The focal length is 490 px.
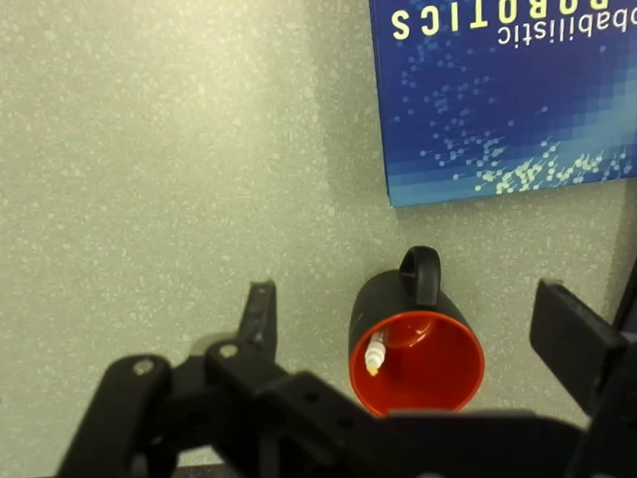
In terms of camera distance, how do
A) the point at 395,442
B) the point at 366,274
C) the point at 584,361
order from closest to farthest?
1. the point at 395,442
2. the point at 584,361
3. the point at 366,274

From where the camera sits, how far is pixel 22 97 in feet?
1.132

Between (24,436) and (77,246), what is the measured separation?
0.691 ft

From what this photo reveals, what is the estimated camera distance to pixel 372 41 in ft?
1.087

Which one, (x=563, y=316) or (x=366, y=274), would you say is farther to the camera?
(x=366, y=274)

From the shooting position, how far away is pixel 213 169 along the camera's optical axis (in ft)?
1.192

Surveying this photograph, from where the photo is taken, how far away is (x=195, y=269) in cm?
39.2

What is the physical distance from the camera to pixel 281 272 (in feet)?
1.286

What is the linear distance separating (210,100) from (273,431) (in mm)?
295

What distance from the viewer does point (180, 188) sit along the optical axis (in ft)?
1.208

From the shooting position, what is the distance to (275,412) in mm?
89

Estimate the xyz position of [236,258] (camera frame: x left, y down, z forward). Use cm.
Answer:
(6.6, 1.6, 38.8)

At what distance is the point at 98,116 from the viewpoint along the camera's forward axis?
35.0 cm

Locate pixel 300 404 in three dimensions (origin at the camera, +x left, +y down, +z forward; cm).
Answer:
(0.3, 3.1, 9.0)

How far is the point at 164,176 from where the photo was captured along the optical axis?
365mm

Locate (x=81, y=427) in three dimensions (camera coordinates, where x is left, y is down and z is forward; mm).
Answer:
(44, 35, 90)

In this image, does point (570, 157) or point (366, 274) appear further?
point (366, 274)

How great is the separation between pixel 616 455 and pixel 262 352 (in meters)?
0.077

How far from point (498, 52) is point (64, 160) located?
31.1 centimetres

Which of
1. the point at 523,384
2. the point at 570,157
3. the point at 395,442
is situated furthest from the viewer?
the point at 523,384

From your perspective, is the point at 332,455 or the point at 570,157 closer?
the point at 332,455

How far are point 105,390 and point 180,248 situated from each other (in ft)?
0.966

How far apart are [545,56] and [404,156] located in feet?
0.336
